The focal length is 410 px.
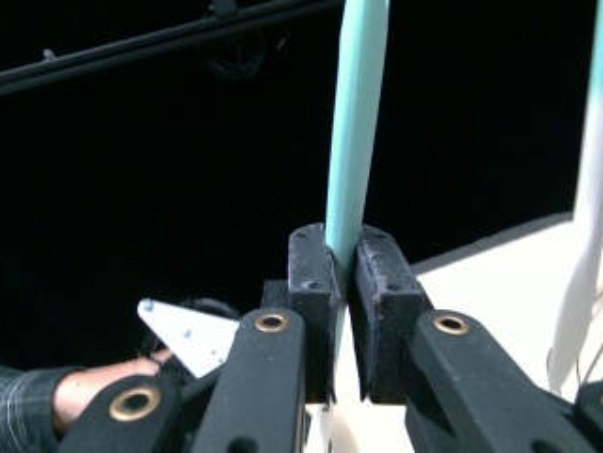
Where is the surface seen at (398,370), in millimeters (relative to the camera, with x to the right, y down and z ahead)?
(18, 27, 76)

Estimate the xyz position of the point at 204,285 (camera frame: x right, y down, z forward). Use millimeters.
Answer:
(-273, 167, 1148)

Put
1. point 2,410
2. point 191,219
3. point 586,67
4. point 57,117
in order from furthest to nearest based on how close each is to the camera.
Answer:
point 586,67 > point 191,219 > point 57,117 > point 2,410

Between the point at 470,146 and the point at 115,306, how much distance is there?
1.078m

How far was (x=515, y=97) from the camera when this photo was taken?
111.6cm

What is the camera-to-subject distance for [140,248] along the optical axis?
1.057m

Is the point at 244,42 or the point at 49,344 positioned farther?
the point at 49,344

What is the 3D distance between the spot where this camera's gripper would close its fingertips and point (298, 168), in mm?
957

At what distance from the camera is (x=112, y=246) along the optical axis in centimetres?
103.8

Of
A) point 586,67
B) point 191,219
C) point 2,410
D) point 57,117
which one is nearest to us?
point 2,410

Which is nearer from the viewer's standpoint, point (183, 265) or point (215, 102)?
point (215, 102)

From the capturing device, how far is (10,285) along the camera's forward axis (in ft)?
3.373

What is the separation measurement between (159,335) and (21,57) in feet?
2.736

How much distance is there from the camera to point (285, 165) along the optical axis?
41.06 inches

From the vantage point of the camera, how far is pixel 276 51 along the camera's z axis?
0.915 metres

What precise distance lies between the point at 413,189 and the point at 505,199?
0.325 meters

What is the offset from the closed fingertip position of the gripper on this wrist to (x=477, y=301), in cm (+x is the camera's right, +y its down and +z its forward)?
(19.7, 8.0, 36.5)

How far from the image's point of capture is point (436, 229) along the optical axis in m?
1.237

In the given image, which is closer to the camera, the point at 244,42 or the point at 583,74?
the point at 244,42

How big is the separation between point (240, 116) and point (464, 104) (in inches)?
23.31

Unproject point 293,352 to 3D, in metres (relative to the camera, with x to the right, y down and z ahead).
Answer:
(-0.001, 0.019, 0.064)

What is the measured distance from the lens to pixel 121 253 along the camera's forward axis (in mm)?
1053

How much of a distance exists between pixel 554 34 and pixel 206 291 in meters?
1.157

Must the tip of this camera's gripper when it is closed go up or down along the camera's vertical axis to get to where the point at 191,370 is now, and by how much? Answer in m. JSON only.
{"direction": "down", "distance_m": 0.080}

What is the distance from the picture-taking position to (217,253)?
1113mm

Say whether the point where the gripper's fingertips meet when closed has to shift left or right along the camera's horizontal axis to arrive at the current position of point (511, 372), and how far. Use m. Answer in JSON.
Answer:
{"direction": "right", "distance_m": 0.022}

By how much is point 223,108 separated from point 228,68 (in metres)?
0.088
